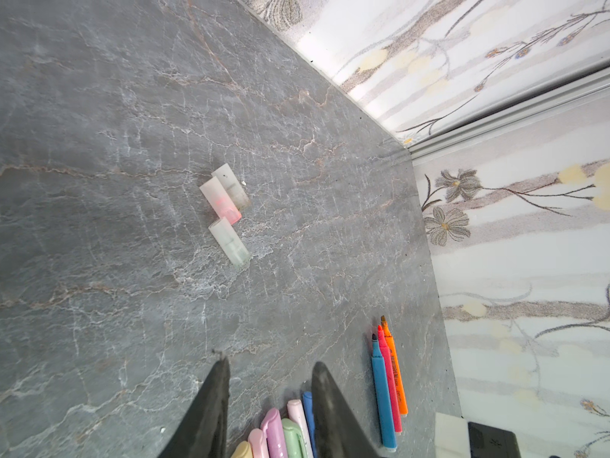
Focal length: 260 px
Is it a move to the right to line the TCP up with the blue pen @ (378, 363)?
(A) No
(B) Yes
B
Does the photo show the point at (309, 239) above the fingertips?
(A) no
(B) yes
B
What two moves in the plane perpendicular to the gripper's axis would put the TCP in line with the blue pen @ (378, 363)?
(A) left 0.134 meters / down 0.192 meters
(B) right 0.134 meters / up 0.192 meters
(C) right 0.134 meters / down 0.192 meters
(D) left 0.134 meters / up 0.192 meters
C
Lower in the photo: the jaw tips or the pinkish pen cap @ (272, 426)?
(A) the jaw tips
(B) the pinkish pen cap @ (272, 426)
B
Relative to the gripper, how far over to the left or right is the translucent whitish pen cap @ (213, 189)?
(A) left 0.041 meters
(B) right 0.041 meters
A
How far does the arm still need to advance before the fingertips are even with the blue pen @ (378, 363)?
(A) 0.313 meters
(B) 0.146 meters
B
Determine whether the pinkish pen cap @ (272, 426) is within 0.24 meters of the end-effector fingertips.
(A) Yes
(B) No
A
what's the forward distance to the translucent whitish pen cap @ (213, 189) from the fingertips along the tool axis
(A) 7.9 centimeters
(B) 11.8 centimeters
B
